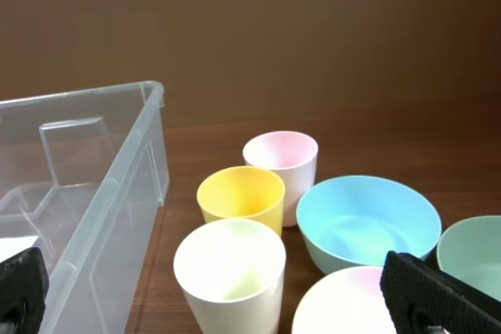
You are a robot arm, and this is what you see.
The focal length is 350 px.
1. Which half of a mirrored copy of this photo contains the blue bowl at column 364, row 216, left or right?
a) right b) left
b) left
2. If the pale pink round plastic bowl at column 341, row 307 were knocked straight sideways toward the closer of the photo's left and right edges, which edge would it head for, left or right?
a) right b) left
a) right
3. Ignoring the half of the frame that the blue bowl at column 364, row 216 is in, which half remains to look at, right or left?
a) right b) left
b) left
